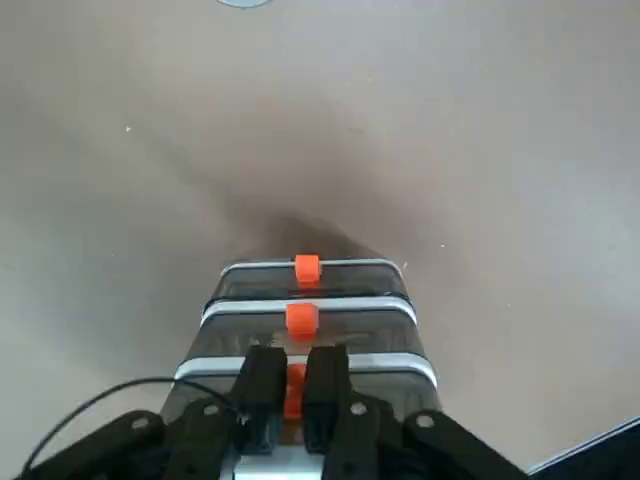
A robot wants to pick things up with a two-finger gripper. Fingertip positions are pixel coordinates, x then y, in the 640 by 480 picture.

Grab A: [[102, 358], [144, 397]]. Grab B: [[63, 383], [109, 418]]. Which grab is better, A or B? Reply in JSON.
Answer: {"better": "B", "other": "slips"}

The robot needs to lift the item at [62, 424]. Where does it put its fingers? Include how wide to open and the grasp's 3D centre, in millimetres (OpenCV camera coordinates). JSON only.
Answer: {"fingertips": [[75, 391], [99, 410]], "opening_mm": 27, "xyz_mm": [-209, 139, 339]}

